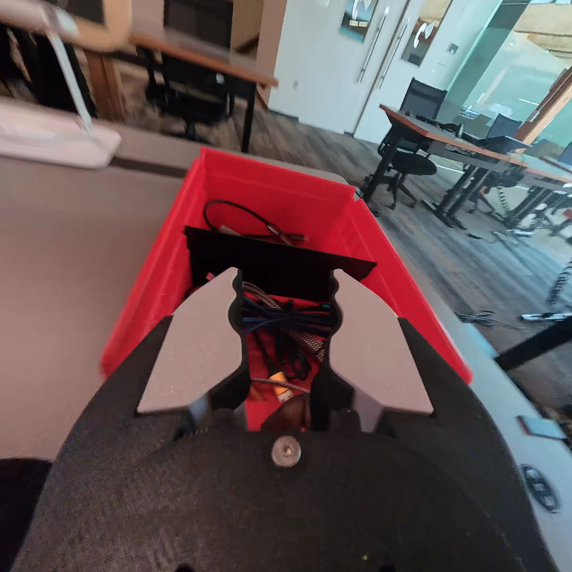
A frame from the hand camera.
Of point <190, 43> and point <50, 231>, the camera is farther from point <190, 43>.
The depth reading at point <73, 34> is 0.30 metres.
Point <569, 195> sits 3.05 metres from the camera.
